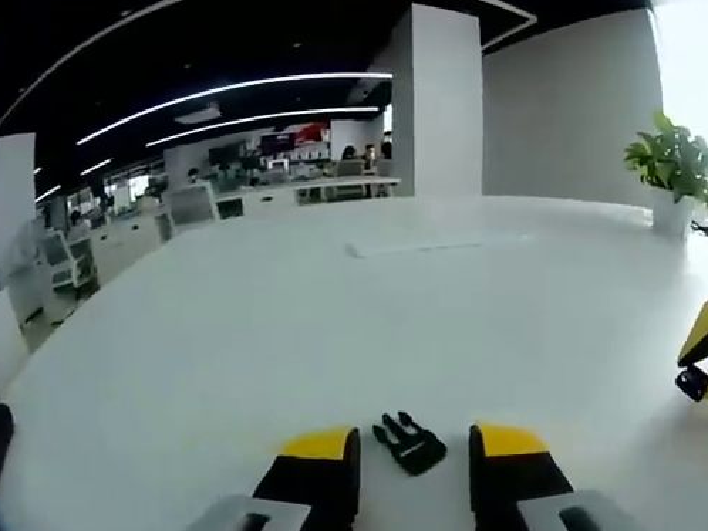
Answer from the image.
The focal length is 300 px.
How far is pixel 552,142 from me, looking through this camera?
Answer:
228.1 centimeters.
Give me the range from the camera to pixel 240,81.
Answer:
400.4 centimeters.
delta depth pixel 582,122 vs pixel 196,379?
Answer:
168.3 centimeters.
